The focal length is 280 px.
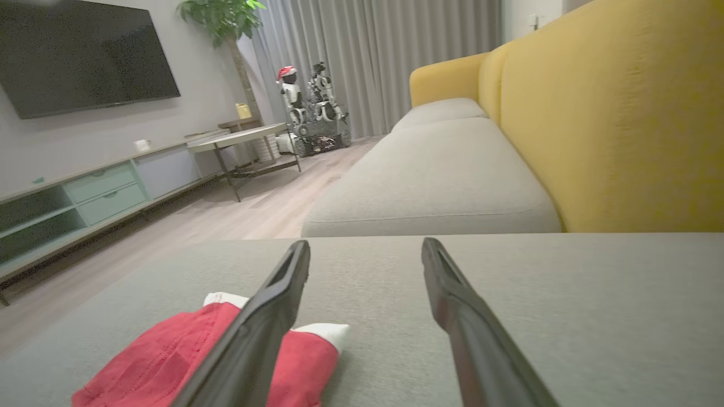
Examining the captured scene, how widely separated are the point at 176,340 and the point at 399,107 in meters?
3.77

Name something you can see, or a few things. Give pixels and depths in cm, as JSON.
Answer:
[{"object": "garment", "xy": [170, 356], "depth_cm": 20.8}]

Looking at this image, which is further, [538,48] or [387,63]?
[387,63]

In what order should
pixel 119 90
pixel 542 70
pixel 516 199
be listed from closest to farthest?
1. pixel 516 199
2. pixel 542 70
3. pixel 119 90

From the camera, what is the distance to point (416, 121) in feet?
5.73

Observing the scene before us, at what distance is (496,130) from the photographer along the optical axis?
1069 millimetres

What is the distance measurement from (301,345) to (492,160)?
0.69 meters

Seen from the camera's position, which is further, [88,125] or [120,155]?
[120,155]

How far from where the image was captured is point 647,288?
24.1 centimetres

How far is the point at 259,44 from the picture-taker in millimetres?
3583

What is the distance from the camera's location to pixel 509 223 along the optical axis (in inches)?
20.23

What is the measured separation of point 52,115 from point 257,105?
1.97 metres

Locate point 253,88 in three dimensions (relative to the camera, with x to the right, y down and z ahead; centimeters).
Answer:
(-138.0, -174.1, 349.3)

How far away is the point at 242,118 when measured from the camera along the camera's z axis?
300.5 centimetres

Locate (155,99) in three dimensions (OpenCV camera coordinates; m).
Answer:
(-1.783, -1.088, 2.341)

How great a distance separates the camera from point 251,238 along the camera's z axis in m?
1.48

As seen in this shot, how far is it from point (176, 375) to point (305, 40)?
4131mm

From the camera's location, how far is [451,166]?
0.71 meters
